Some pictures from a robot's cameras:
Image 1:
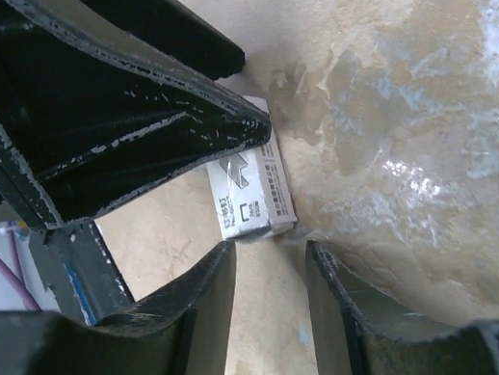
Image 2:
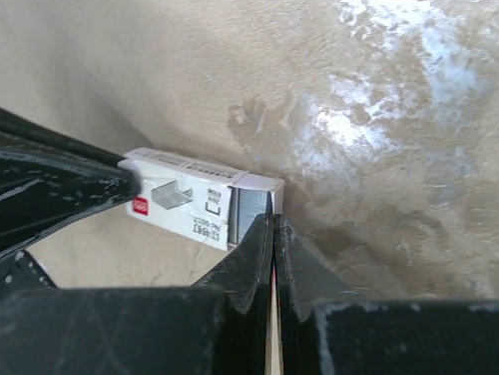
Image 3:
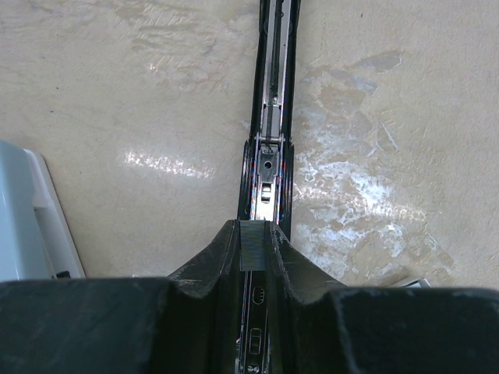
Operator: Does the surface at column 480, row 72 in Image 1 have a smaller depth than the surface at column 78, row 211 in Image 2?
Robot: Yep.
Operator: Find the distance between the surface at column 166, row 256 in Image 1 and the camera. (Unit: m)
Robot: ~0.233 m.
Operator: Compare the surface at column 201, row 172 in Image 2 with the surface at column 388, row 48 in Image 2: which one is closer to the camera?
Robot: The surface at column 388, row 48 in Image 2.
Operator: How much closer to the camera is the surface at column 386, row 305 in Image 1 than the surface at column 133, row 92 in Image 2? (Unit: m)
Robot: 0.121 m.
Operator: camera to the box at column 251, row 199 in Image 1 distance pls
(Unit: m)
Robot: ~0.152 m.
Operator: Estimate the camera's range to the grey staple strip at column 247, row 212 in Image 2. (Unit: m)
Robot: ~0.153 m.
